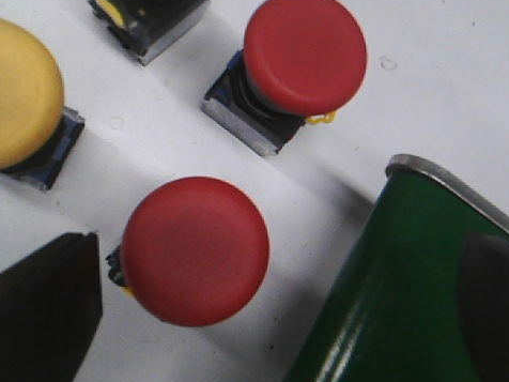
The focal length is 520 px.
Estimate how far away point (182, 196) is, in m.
0.14
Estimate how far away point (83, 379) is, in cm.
19.0
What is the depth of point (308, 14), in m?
0.16
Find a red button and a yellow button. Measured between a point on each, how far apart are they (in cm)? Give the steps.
Red button: at (195, 249), depth ≈ 13.6 cm
Yellow button: at (0, 78), depth ≈ 12.7 cm
Offset in the image plane ≈ 6.2 cm
Depth offset = 13.6 − 12.7 = 0.9 cm
Distance = √(offset in the image plane² + depth offset²) = √(6.2² + 0.9²) = 6.3 cm
